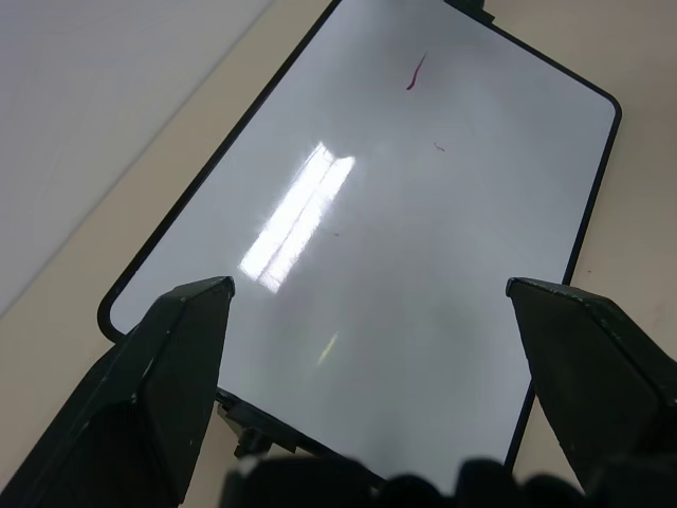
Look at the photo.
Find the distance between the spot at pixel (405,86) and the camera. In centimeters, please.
24 cm.
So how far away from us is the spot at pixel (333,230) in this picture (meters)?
0.20 m.
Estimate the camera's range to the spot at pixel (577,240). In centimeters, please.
24 cm.
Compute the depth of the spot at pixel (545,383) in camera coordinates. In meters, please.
0.09 m.
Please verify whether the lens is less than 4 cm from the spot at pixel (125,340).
Nope.
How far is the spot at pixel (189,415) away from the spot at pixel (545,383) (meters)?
0.07 m.
